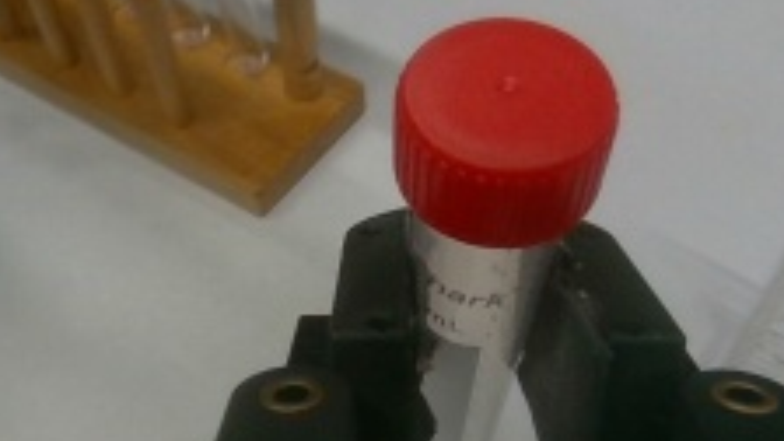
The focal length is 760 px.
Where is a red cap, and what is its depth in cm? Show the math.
Pixel: (505, 103)
Edges: (507, 19), (507, 246)
Span in pixels = 246 - 19 = 227 px
Actual span ~ 2.0 cm
Depth = focal length * actual span / span in pixels = 760 * 2.0 / 227 = 6.7 cm
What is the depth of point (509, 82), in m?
0.065
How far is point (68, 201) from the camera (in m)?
0.274
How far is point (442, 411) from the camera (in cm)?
10.2
